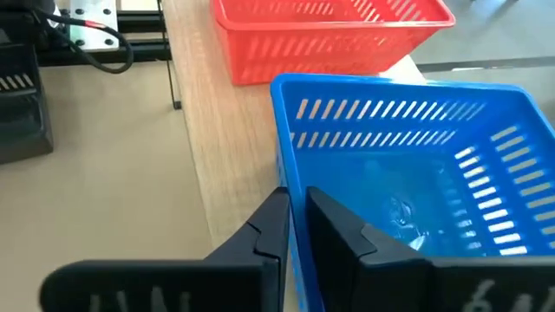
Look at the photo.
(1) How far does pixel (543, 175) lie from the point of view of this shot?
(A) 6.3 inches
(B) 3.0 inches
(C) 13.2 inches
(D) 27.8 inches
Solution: (A)
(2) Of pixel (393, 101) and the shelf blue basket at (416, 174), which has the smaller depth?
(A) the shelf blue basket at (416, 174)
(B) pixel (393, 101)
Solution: (B)
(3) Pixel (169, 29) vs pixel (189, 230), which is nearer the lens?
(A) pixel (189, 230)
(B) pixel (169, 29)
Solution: (B)
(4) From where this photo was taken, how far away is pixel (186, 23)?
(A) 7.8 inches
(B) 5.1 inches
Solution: (A)
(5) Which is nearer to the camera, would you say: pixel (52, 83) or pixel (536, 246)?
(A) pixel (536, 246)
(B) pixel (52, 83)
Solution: (A)
